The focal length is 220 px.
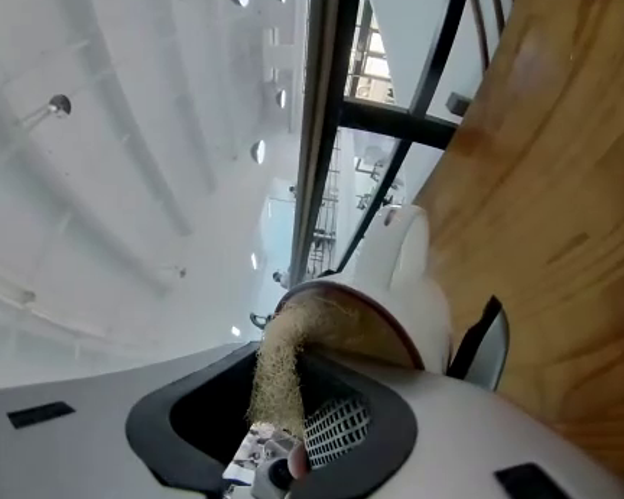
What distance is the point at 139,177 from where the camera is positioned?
260.2 centimetres

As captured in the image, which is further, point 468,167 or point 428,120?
point 428,120

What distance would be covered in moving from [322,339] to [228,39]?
530.0 cm

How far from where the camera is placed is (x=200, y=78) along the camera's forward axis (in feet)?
9.726

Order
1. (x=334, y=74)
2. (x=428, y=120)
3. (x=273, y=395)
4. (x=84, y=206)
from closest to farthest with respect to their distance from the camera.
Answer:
(x=273, y=395), (x=334, y=74), (x=428, y=120), (x=84, y=206)

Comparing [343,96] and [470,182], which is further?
[343,96]

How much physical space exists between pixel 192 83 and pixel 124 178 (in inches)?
82.59

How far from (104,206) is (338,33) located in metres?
3.364

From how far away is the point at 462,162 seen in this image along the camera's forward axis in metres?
0.326

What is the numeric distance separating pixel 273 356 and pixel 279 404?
24 mm

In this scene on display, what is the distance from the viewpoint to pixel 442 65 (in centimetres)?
30.2

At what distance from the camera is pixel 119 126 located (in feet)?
6.439

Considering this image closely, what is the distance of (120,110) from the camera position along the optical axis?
1.884 meters

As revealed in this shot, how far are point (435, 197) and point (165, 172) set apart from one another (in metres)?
4.040

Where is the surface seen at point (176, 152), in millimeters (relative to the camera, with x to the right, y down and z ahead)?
(-2369, -1717, 3210)

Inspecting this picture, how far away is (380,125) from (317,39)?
0.213m

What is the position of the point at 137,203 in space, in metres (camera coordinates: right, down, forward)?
(-2.684, -0.696, 2.717)

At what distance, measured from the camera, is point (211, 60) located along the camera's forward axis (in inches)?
116.95

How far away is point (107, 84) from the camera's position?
1.539 m

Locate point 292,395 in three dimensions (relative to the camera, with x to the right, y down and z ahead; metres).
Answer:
(-0.008, 0.070, 0.095)

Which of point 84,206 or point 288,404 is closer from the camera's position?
point 288,404

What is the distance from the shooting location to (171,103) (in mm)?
2662

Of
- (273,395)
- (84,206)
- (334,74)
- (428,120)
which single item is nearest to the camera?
(273,395)
